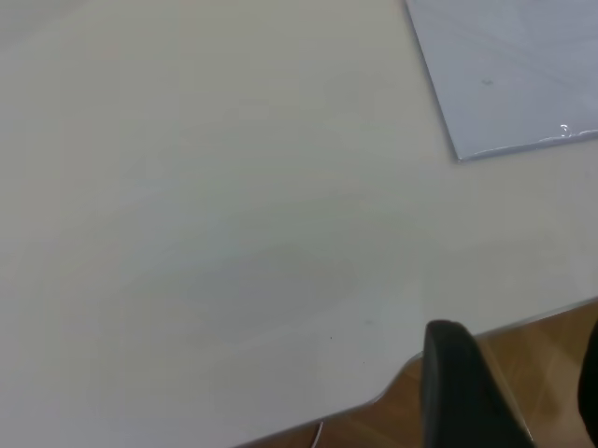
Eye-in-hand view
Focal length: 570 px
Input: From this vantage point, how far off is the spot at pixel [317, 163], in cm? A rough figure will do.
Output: 54 centimeters
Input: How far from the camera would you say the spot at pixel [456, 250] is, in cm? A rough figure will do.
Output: 50 centimeters
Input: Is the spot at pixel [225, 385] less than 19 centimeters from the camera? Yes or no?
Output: No
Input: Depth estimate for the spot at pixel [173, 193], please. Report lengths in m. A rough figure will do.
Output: 0.54 meters
